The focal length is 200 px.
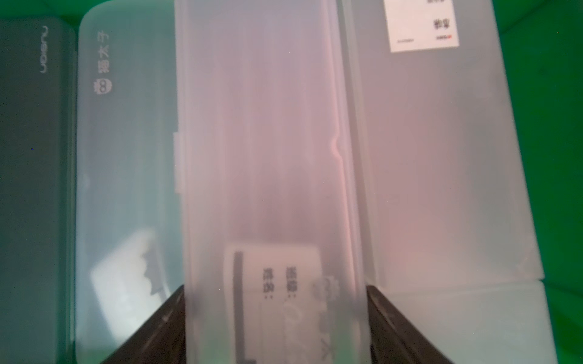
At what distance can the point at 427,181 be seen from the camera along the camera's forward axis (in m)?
0.107

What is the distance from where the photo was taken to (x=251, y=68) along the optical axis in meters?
0.107

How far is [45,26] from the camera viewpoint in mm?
123

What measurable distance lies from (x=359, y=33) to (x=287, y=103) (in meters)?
0.052

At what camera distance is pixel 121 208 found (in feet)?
0.391

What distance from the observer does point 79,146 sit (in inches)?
4.79

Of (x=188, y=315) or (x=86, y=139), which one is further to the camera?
(x=86, y=139)

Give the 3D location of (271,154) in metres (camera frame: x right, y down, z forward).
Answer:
(-0.006, -0.013, 0.104)

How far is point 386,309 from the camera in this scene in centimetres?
8.0

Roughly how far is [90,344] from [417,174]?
0.198 meters

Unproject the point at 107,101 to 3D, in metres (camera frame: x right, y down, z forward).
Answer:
(-0.107, -0.046, 0.124)

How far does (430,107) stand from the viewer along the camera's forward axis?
10.9cm

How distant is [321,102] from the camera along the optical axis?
0.348ft

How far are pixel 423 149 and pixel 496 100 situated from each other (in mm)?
49

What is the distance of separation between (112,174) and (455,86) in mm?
199
